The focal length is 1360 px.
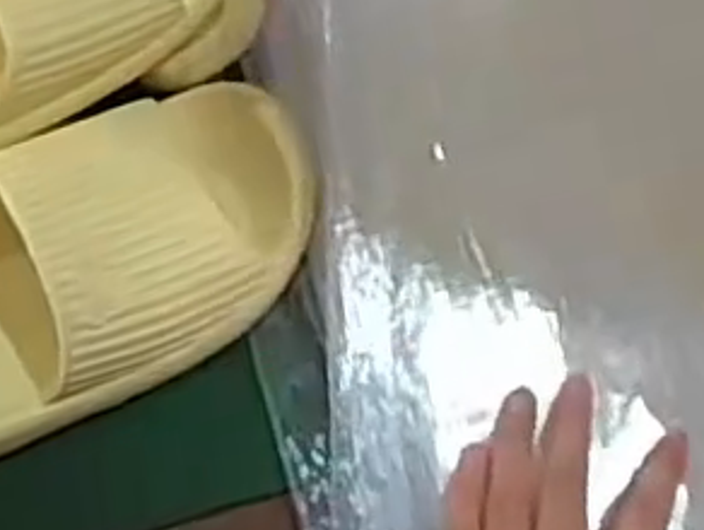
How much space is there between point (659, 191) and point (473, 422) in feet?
0.41

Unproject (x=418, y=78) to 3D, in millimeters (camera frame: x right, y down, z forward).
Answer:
(28, -79, 567)

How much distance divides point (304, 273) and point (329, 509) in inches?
3.78

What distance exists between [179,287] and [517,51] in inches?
6.88

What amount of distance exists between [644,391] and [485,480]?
73 mm

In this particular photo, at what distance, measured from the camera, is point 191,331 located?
1.780ft

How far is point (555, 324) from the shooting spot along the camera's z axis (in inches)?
21.51

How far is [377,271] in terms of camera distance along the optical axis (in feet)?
1.79

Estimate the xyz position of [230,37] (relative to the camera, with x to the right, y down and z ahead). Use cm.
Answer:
(-5.3, -10.0, 59.2)

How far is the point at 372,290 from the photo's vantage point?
54.4 cm

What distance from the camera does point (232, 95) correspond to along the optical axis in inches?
22.53

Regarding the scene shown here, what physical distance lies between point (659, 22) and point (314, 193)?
16.8cm

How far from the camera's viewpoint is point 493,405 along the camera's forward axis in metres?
0.54

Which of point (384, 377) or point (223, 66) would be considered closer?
point (384, 377)

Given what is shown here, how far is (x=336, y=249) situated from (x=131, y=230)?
0.266 ft

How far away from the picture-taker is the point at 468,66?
0.57 m

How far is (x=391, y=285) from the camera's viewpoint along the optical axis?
54.5cm

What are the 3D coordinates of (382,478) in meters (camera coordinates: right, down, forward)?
(0.012, 0.082, 0.533)

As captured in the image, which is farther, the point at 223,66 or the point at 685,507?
the point at 223,66

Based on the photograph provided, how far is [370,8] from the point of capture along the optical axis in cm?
57.0
